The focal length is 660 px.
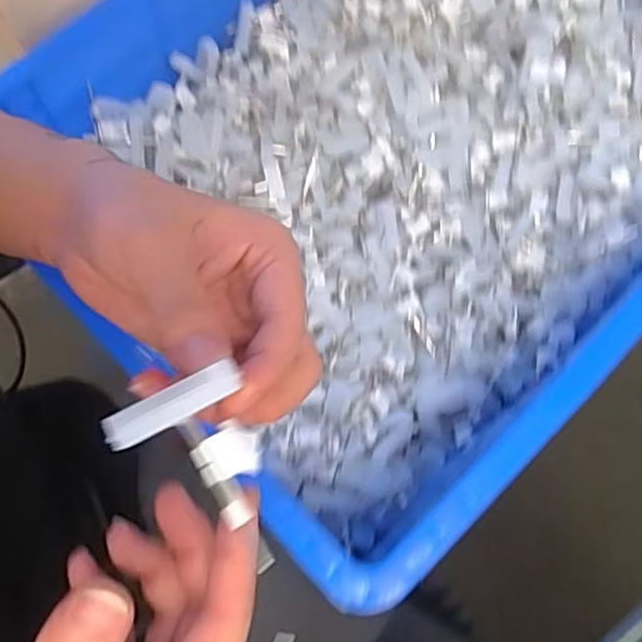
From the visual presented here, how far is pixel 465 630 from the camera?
1.962ft

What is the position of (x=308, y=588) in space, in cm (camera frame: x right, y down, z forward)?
(-0.9, 20.1, 50.5)

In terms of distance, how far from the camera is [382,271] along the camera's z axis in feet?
1.830

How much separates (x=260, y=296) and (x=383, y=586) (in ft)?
0.593

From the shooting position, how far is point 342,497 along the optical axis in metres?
0.513

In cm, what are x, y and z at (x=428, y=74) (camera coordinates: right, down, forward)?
(9.3, -21.3, 56.0)

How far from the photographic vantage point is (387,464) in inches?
20.50

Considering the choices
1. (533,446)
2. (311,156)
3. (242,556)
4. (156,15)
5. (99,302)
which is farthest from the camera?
(311,156)

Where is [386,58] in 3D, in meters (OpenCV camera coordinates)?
(0.058, -0.232, 0.571)

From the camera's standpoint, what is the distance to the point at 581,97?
1.710 ft

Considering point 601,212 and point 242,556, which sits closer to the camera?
point 242,556

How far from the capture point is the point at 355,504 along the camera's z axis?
0.512 meters

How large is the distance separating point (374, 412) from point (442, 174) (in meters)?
0.213

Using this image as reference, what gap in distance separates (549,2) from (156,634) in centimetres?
51.0

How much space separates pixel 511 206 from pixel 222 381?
419 mm

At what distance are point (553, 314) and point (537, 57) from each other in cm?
20.2

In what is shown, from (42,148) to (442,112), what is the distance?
0.358 meters

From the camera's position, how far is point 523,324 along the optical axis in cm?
56.6

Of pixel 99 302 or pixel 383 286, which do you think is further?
pixel 383 286

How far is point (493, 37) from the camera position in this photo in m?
0.560

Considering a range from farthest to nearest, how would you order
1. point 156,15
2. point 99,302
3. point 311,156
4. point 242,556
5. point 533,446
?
point 311,156, point 156,15, point 533,446, point 99,302, point 242,556

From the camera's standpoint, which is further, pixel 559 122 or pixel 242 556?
pixel 559 122

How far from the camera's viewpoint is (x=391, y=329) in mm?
567
